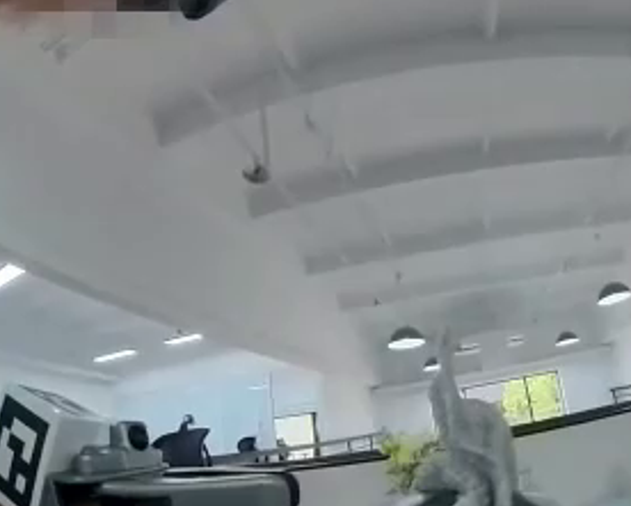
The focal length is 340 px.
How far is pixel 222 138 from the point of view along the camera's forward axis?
329.4 centimetres

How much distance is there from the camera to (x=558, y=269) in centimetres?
468.8

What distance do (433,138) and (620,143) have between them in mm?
2125

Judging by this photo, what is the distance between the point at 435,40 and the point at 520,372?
17.289 feet

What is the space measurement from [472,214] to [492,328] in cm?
257.6

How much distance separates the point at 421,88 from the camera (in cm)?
279.1

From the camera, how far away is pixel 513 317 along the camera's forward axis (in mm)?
5360

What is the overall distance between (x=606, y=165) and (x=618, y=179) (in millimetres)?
395

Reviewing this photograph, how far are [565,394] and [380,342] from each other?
356.8 cm

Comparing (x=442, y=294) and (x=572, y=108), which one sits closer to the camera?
(x=572, y=108)

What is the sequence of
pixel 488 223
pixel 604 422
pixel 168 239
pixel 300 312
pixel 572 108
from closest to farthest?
pixel 604 422 < pixel 572 108 < pixel 168 239 < pixel 488 223 < pixel 300 312

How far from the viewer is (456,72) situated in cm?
257.4

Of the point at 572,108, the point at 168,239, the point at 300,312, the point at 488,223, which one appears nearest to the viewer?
the point at 572,108

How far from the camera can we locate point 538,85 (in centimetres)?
251.7

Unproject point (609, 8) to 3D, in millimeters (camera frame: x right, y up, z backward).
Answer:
(1858, 1997, -1725)

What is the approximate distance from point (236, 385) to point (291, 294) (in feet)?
5.958

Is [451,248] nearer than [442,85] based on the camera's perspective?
No

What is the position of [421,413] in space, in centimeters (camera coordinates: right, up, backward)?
(167.4, -278.5, -544.1)

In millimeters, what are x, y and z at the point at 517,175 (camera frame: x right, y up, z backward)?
(2159, 974, -3435)

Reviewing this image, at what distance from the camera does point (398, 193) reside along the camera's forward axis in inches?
154.97

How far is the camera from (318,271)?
493.3cm

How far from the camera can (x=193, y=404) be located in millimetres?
5586

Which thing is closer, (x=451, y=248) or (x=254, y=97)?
(x=254, y=97)
